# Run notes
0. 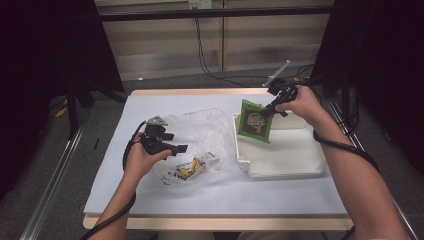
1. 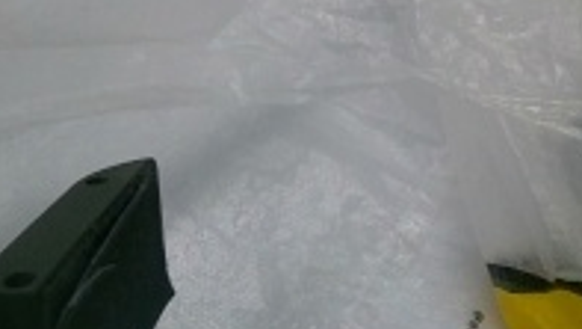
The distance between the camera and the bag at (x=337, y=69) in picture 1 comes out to 8.3 inches.
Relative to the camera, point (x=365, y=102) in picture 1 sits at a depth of 8.1 inches.
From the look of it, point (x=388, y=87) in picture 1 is 8.2 inches from the camera.
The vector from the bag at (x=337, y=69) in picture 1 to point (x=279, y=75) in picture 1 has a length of 0.8 inches.
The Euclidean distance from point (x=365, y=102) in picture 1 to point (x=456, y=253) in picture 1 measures 2.2 inches.
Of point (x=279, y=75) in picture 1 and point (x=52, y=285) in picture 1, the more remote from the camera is point (x=279, y=75) in picture 1.
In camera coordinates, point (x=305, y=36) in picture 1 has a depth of 8.6 inches.
